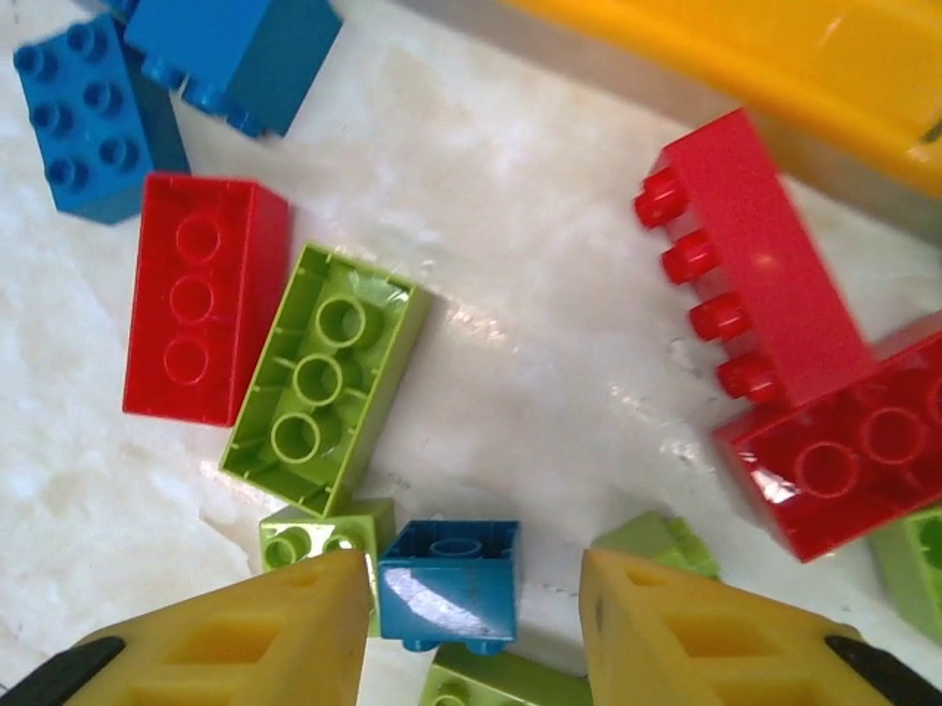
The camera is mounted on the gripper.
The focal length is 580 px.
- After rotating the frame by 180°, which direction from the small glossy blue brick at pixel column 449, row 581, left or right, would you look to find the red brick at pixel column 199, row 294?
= right
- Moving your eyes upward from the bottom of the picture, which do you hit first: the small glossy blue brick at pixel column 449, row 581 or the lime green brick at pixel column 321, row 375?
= the small glossy blue brick
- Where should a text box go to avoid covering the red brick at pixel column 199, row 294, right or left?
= right
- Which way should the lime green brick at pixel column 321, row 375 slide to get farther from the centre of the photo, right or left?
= left
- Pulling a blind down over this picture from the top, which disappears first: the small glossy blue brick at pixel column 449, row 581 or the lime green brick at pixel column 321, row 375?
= the lime green brick
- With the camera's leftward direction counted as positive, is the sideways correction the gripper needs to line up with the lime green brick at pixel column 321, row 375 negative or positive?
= positive
